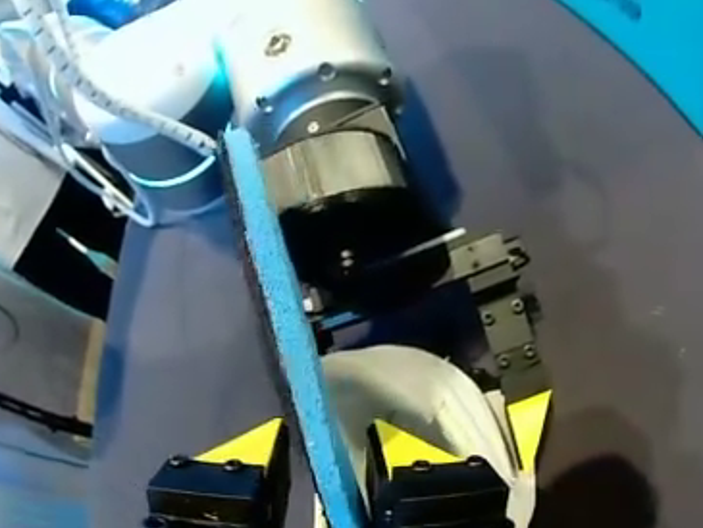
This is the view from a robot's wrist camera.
- Is the spot at (64, 421) nearer the camera than the spot at (234, 494) is? (yes/no)
= No.
- Is the spot at (79, 367) nearer the camera than the spot at (376, 6) is? (yes/no)
= No.
- Is the spot at (499, 95) nearer the camera than the spot at (72, 318) is? (yes/no)
= Yes.
- Is the spot at (594, 164) more distant from the camera than 4 inches? (yes/no)
= Yes.
- Give the 3D distance separating the spot at (376, 6) and the spot at (499, 95). I need it in inches. Number only.
= 11.8
- Distance, the spot at (79, 367) to the spot at (64, 421) (inches)? Number only.
= 49.9
